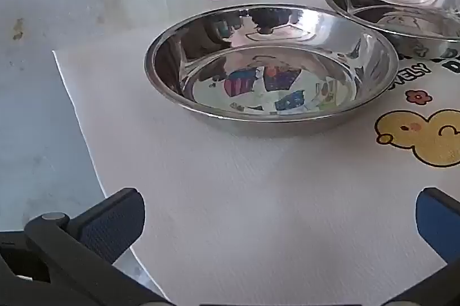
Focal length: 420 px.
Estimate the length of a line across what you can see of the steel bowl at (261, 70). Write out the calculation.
Real span ≈ 15.9 cm
Opposite edges: (145, 69), (397, 69)
Span in pixels = 397 - 145 = 252 px
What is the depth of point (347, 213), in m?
0.198
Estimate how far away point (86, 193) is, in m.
0.429
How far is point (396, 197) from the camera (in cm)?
20.6
